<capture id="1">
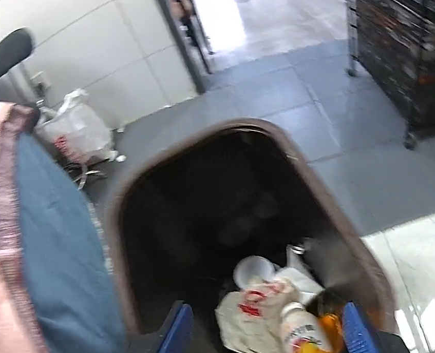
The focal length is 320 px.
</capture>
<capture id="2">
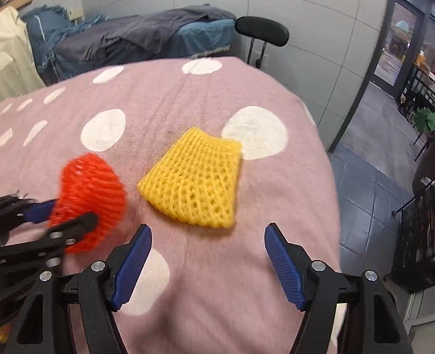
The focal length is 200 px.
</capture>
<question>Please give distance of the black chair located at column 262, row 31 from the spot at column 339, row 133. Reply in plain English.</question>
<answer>The vector from the black chair located at column 262, row 31 to the spot at column 339, row 133 has a length of 76.2 centimeters.</answer>
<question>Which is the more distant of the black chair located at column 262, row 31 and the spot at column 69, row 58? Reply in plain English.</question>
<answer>Depth comparison of the black chair located at column 262, row 31 and the spot at column 69, row 58: the farther is the spot at column 69, row 58.</answer>
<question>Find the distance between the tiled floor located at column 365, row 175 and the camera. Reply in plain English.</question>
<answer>The depth of the tiled floor located at column 365, row 175 is 110.3 centimeters.</answer>
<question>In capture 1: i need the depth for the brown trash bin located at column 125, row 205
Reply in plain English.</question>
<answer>Along the camera's viewing axis, the brown trash bin located at column 125, row 205 is 34.4 centimeters out.</answer>
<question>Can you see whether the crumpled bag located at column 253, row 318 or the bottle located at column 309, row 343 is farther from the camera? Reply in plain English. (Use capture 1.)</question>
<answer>For the crumpled bag located at column 253, row 318 versus the bottle located at column 309, row 343, the deeper object is the crumpled bag.</answer>
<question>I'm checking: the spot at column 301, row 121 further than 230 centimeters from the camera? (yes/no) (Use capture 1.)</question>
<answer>No</answer>
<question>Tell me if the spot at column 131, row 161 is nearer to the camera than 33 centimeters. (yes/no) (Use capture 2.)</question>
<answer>Yes</answer>
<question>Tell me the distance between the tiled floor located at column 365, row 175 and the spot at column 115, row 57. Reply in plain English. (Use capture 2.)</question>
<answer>The estimated distance from the spot at column 115, row 57 to the tiled floor located at column 365, row 175 is 162.6 centimeters.</answer>
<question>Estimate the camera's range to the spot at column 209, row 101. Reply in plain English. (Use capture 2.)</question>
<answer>The spot at column 209, row 101 appears at a camera distance of 23.3 centimeters.</answer>
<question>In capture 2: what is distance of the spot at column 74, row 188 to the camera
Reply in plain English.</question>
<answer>The distance between the lens and the spot at column 74, row 188 is 12.5 centimeters.</answer>
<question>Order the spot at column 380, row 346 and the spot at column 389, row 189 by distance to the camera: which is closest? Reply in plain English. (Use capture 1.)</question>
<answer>When the spot at column 380, row 346 and the spot at column 389, row 189 are compared by distance to the camera, the closer is the spot at column 380, row 346.</answer>
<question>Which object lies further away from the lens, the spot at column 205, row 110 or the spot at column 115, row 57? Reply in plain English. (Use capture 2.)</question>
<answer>Of the spot at column 205, row 110 and the spot at column 115, row 57, the more distant from the viewpoint is the spot at column 115, row 57.</answer>
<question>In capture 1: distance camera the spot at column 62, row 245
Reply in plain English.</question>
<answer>The distance between the camera and the spot at column 62, row 245 comes out to 36.3 centimeters.</answer>
